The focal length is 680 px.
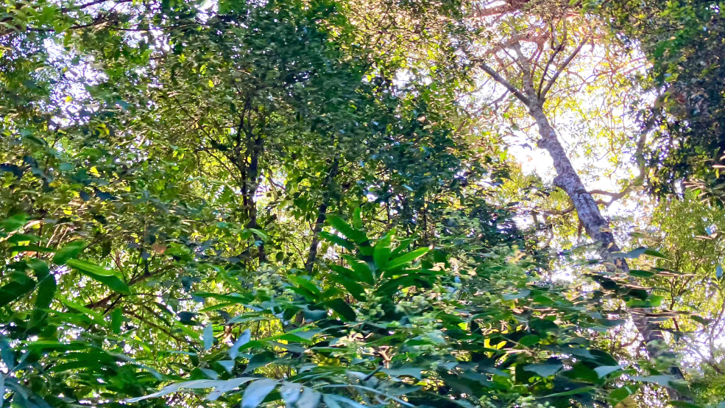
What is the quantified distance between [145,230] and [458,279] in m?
1.91

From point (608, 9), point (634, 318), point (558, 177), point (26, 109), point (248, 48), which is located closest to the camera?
point (634, 318)

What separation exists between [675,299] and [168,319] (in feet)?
17.6

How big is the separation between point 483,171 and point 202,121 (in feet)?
6.86

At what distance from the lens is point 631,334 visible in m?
6.57

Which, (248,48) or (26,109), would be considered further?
(248,48)

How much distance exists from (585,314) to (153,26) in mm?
3634

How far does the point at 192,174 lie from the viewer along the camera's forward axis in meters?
4.70

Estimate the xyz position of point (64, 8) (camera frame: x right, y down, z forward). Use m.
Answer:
(-1.64, -1.08, 3.79)

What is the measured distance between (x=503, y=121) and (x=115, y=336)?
808cm

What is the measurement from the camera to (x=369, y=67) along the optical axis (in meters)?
5.32

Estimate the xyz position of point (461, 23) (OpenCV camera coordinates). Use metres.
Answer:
(0.90, -1.63, 6.14)

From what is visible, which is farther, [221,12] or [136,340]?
[221,12]

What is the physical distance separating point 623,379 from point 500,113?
25.7ft

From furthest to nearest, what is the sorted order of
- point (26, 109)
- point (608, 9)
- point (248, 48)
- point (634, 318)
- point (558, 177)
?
point (558, 177)
point (608, 9)
point (248, 48)
point (26, 109)
point (634, 318)

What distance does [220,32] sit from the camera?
473 cm

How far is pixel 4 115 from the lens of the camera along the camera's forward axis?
396 cm

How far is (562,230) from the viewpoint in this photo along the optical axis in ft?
30.1

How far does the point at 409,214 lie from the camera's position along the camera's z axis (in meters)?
4.65

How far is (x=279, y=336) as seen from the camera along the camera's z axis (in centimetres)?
172

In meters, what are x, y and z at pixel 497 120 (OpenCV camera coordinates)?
(1.90, -1.17, 9.50)

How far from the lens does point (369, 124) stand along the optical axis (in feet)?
16.1

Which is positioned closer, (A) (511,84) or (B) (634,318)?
(B) (634,318)
